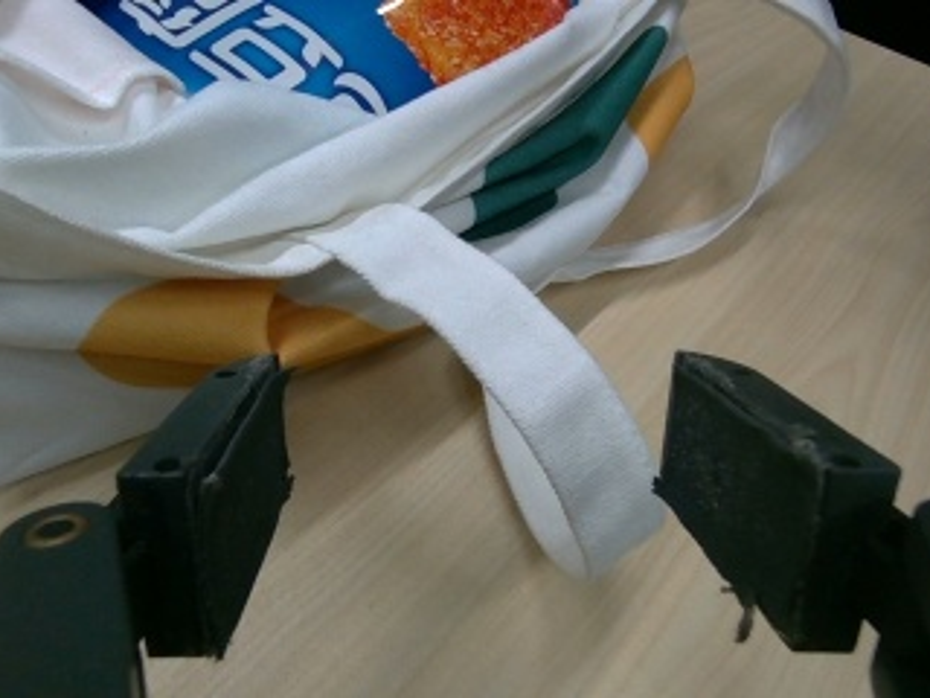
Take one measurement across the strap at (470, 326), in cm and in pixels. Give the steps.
Physical size ≈ 9.7 cm
Endpoints: (380, 207), (635, 542)
Size in pixels = √((635 − 380)² + (542 − 207)²) = 421 px
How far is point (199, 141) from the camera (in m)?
0.138
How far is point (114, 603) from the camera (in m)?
0.056
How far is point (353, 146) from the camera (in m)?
0.156
